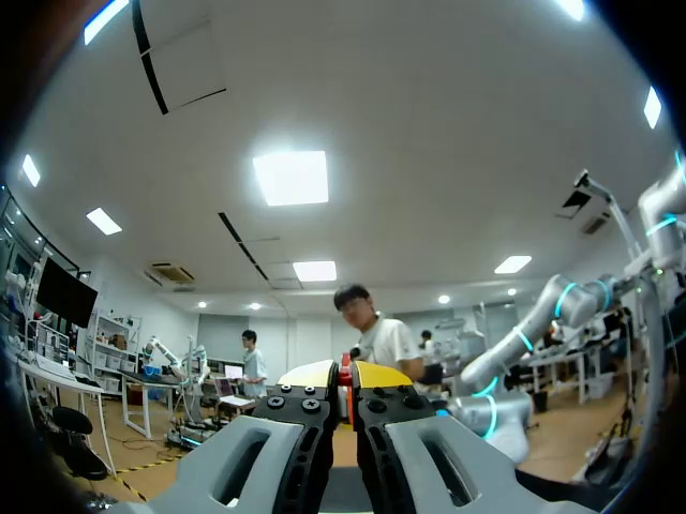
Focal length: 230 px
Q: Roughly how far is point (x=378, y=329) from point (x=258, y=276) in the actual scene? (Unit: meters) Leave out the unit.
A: 2.924
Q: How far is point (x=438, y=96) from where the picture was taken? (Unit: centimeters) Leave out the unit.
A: 114.0
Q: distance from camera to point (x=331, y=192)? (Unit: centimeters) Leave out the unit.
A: 201.6
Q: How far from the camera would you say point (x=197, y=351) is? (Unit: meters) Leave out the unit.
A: 2.709
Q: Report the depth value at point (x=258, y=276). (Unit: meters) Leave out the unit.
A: 3.537
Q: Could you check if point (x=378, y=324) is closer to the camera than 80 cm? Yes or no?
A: No
